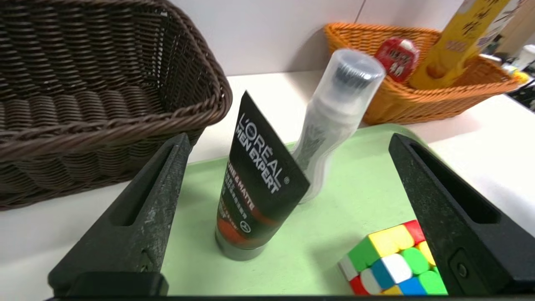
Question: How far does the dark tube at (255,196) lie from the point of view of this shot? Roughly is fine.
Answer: 17 centimeters

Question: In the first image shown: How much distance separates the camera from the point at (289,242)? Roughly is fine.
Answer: 25 centimeters

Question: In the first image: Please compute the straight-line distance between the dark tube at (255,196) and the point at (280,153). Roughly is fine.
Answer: 3 centimeters

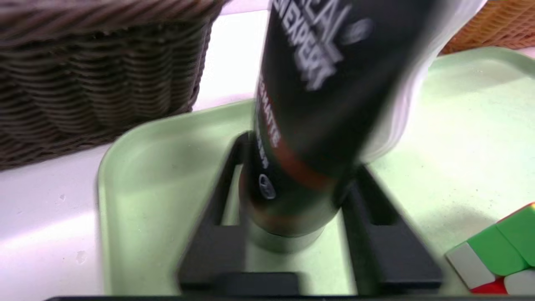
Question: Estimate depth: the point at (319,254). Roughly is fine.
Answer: 14 centimeters

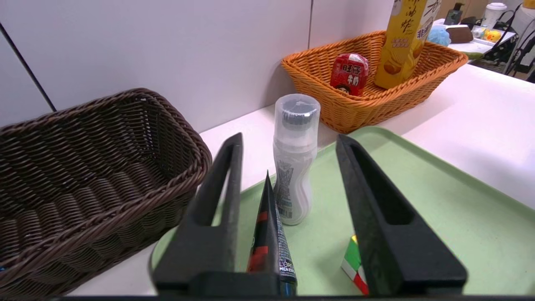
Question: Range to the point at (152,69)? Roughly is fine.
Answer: 36 centimeters

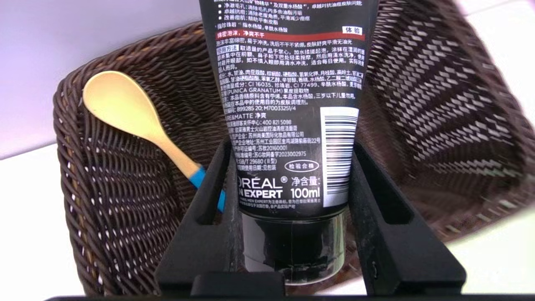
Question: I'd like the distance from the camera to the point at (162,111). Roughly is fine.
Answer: 25 centimeters

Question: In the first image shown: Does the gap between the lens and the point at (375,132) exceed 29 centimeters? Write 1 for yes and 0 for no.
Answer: 1

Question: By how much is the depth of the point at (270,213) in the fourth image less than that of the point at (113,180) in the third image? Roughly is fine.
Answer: 27 centimeters

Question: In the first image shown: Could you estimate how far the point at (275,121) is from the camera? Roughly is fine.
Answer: 37 centimeters

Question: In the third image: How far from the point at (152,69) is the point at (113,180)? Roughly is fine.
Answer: 16 centimeters

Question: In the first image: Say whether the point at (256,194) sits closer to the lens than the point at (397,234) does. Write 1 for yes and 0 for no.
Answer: 1

